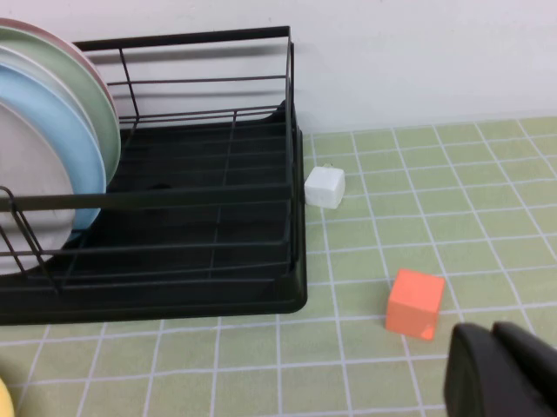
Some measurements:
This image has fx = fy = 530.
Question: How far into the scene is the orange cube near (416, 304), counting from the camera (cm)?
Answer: 40.9 cm

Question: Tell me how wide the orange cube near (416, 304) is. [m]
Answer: 0.039 m

